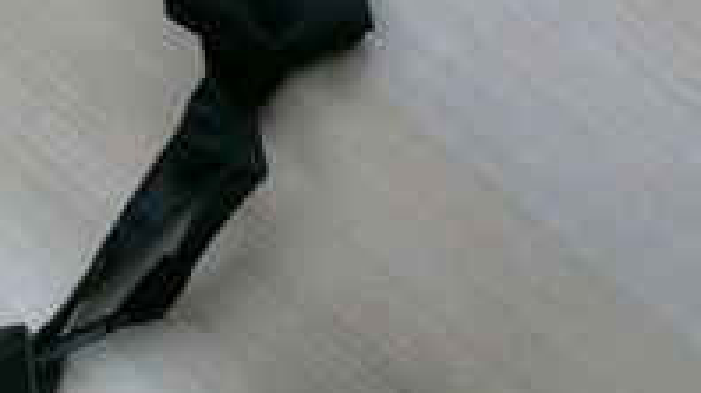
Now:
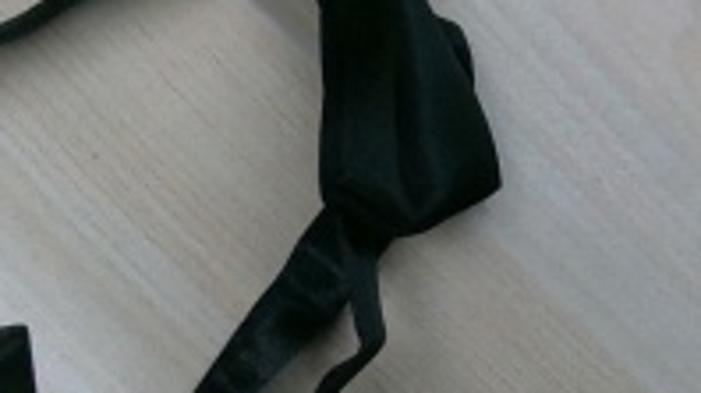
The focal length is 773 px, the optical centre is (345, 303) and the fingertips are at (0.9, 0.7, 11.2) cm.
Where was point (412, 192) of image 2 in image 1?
[266, 18]
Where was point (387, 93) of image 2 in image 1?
out of view
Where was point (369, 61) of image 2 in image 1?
out of view
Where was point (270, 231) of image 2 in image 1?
[165, 93]
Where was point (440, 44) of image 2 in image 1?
out of view
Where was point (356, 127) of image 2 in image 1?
out of view
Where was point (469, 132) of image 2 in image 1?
out of view
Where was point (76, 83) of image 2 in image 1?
out of view
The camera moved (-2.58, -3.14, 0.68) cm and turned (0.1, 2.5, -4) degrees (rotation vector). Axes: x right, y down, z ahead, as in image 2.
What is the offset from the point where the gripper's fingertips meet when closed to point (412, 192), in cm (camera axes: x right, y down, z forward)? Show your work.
Match in image 1: (266, 18)
Lens distortion: small
Corrected for the turn = (266, 18) rotated by (-0.1, -2.5, 4) degrees = (252, 12)
Disparity in y = 12 - 192 = -180 px
Pixels from centre = 12 - 303 = -291 px
Depth = (focal length × move down - pixels from centre × move ahead) / disparity = (773 × (-3.14) - (-291) × 0.68) / (-180) = (-2427.22 - (-197.88)) / (-180) = -2229.34 / (-180) = 12.4 cm
Right of the camera = (x - centre x) × depth / focal length = (412 - 345) × 12.4 / 773 = 1.1 cm
Down from the camera = (y - centre y) × depth / focal length = (192 - 303) × 12.4 / 773 = -1.8 cm
Offset = (right, down, depth) - fingertips = (1.1, -1.8, 12.4) - (0.9, 0.7, 11.2) = (0.2, -2.5, 1.2) cm
If I closed now, would that point be between the fingertips? no
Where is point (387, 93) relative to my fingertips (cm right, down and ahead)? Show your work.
Match in image 1: out of view, so can't triangulate
Depth by eye ≈ 12.3 cm
Right of the camera = (x - centre x) × depth / focal length = (387 - 345) × 12.3 / 773 = 0.7 cm
Down from the camera = (y - centre y) × depth / focal length = (93 - 303) × 12.3 / 773 = -3.3 cm
Offset = (right, down, depth) - fingertips = (0.7, -3.3, 12.3) - (0.9, 0.7, 11.2) = (-0.2, -4.0, 1.1) cm
If I closed now, would that point be between the fingertips? no
